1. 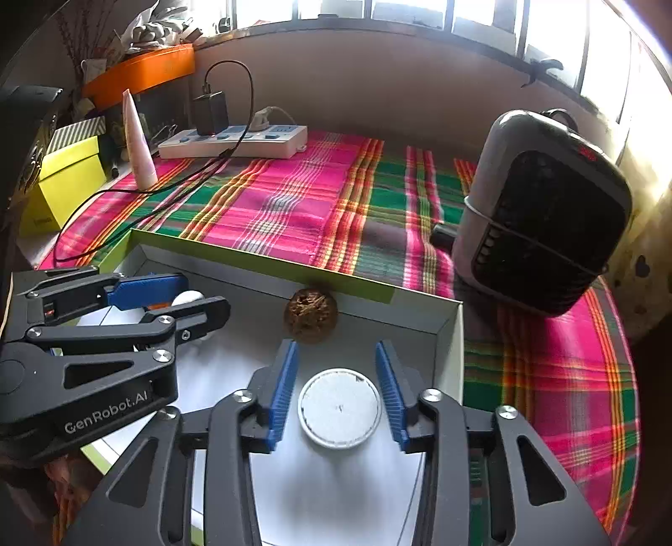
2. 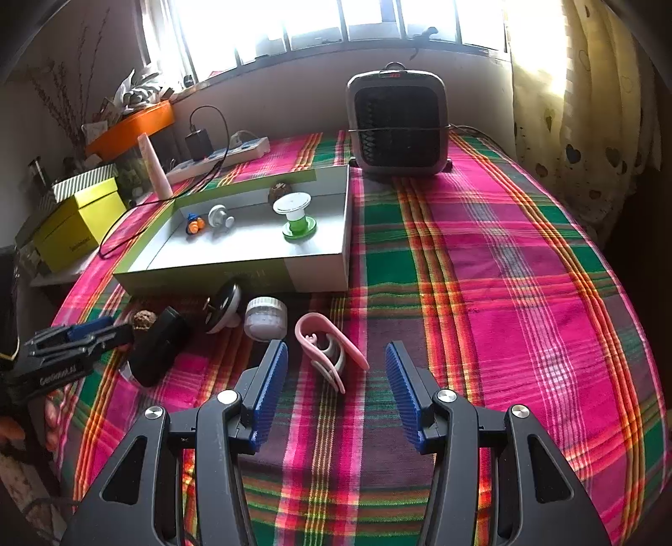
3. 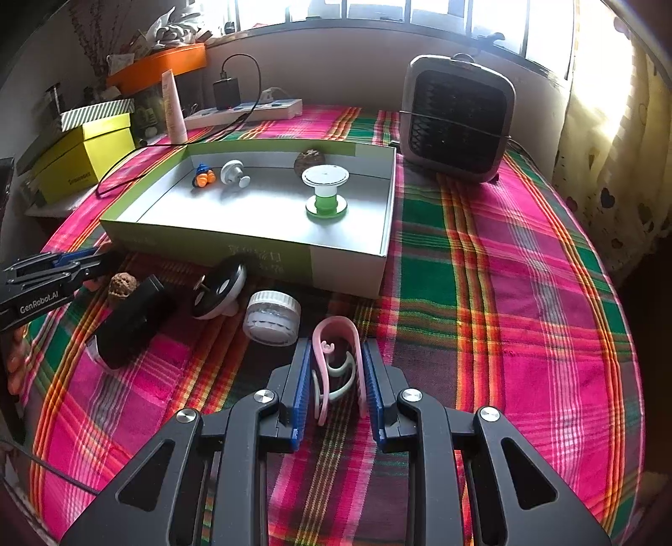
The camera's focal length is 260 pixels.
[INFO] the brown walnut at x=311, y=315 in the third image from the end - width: 29 millimetres
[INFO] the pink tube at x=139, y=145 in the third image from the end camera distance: 222 millimetres
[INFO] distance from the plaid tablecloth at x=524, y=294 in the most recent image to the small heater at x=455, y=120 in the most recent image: 174 millimetres
